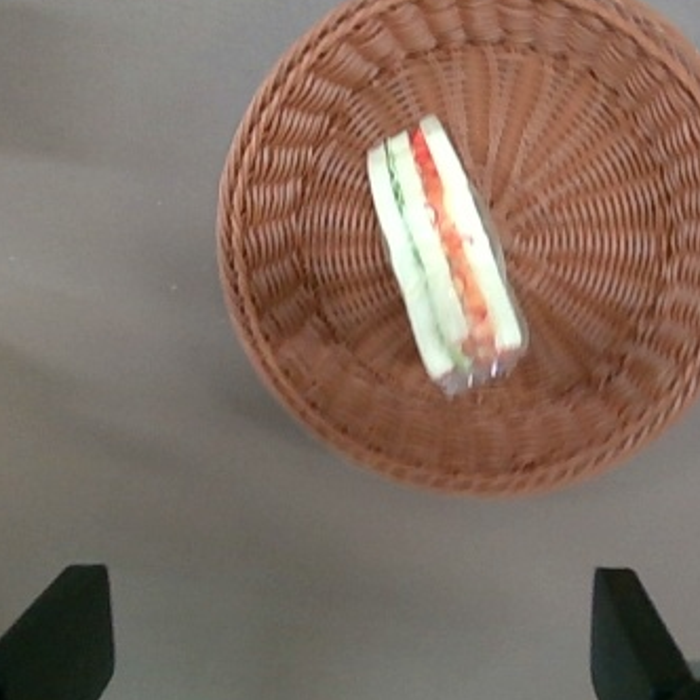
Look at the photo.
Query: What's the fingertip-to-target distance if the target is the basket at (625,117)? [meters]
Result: About 0.369 meters.
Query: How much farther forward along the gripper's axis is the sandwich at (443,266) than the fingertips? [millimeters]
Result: About 245 millimeters.
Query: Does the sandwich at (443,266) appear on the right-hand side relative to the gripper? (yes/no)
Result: Yes.
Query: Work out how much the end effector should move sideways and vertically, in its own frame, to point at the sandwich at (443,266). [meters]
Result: 0.026 meters right, 0.037 meters up.
